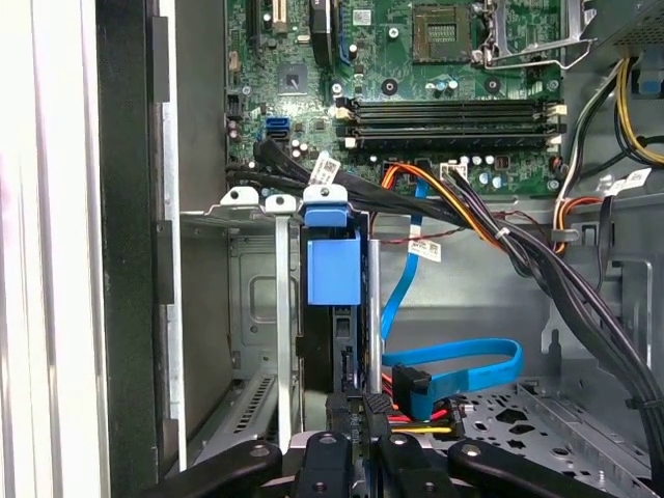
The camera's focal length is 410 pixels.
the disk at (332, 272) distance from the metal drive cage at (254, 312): 17.1 centimeters.
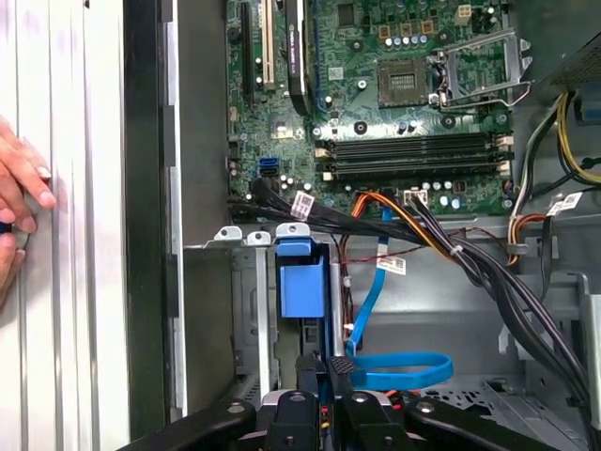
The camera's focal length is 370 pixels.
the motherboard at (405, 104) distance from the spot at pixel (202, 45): 17.4 centimeters.
